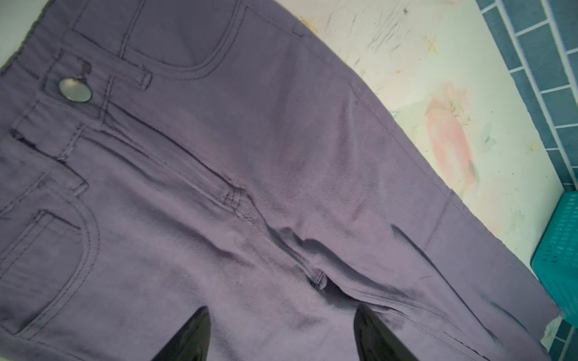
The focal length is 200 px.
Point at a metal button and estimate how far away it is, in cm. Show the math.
Pixel: (75, 90)
Endpoints: (73, 101), (77, 79)
Size in the image = sqrt((77 - 73)**2 + (101 - 79)**2) = 22 px
Real size ~ 1.7 cm
Depth = focal length * real size / size in the image = 200 * 1.7 / 22 = 15.5 cm
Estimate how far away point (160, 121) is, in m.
0.183
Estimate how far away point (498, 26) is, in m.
0.336
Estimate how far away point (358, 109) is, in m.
0.258
